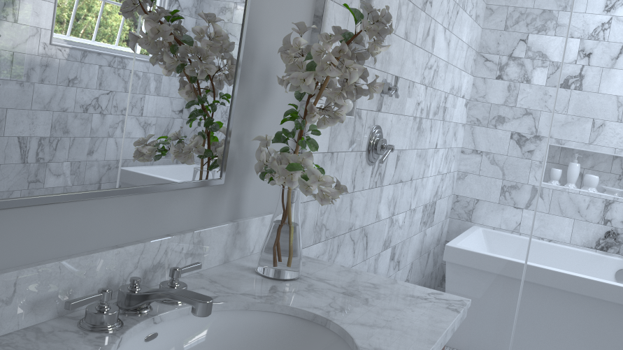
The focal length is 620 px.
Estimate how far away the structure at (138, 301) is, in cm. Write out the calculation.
Edge pixels: (79, 325), (211, 297)
True span ≈ 27.0 cm
Span in pixels = √((211 − 79)² + (325 − 297)²) = 135 px
Depth = focal length × true span / span in pixels = 620 × 27.0 / 135 = 124.0 cm
